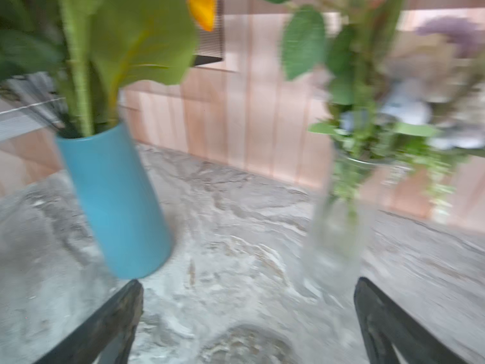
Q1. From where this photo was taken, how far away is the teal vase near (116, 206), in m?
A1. I'd say 0.271m.

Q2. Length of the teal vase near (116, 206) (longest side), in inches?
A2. It's 8.1in long.

